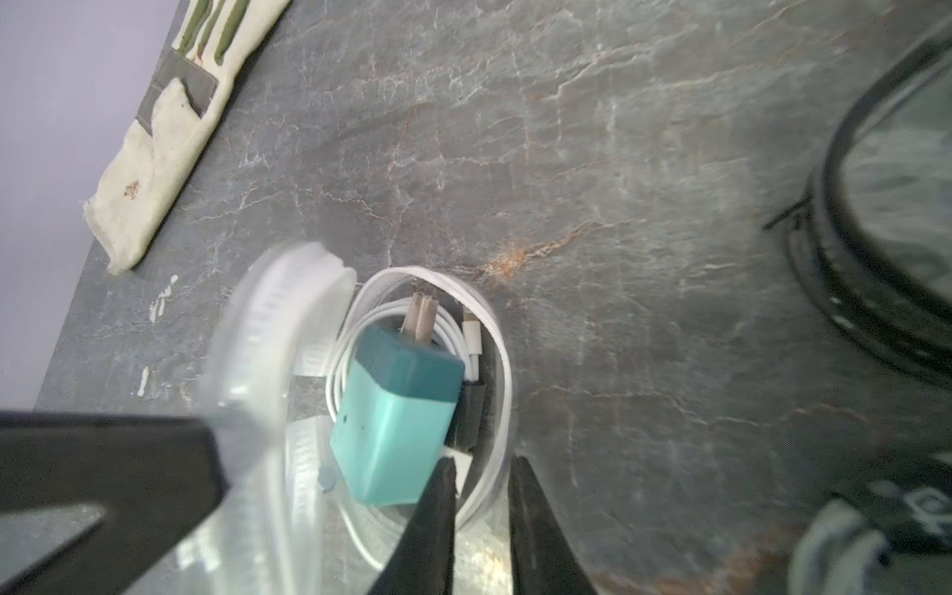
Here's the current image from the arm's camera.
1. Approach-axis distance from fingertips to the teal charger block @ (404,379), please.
The teal charger block @ (404,379) is 2.2 centimetres ahead.
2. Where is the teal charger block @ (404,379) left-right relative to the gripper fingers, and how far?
Looks like 2.4 centimetres to the left.
